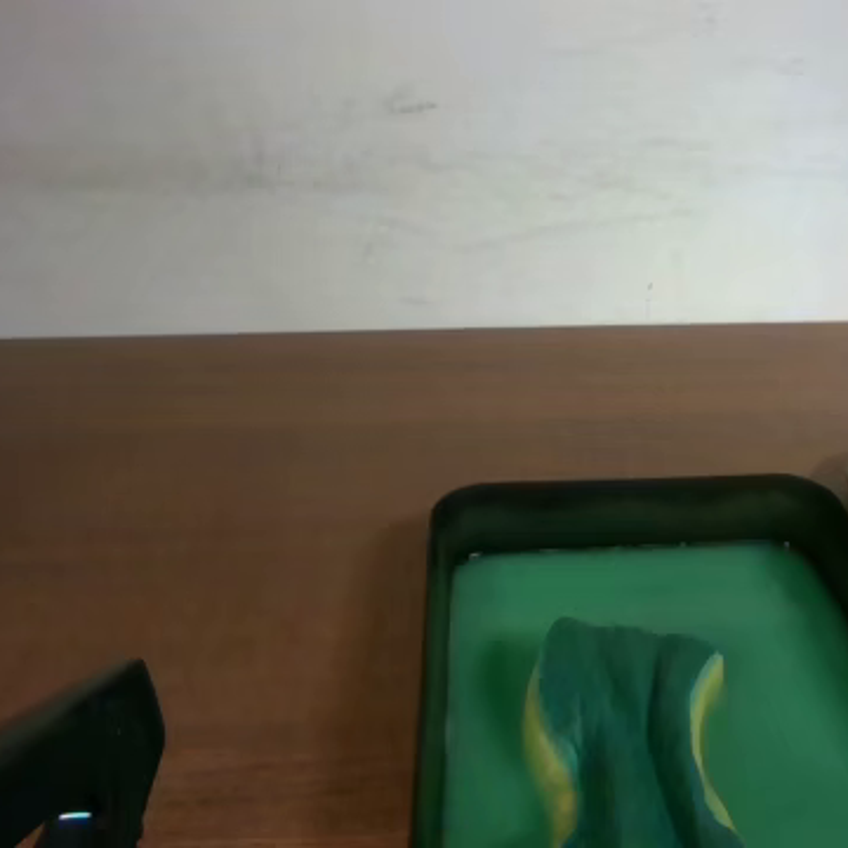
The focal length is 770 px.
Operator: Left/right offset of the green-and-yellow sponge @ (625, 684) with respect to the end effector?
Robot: My estimate is 3.0 centimeters to the right.
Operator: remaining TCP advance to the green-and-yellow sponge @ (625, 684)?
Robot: Roughly 13.2 centimeters ahead of the tips.
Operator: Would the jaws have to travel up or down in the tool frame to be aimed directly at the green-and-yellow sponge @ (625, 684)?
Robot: Move the gripper down.
